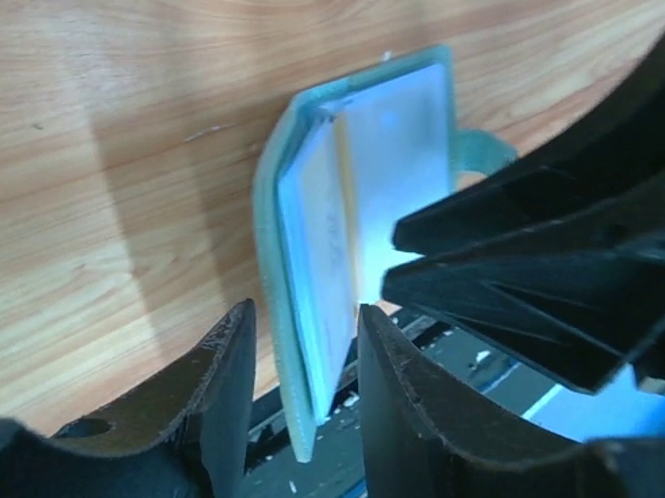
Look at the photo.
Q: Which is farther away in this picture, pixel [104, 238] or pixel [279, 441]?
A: pixel [279, 441]
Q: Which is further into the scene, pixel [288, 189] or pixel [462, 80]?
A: pixel [462, 80]
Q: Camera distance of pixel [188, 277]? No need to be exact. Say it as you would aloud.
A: two hundred seven millimetres
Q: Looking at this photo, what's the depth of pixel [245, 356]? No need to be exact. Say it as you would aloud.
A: one hundred fourteen millimetres
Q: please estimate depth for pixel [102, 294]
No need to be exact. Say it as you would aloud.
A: one hundred eighty-eight millimetres
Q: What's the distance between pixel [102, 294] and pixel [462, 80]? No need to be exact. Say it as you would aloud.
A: one hundred eighty-one millimetres
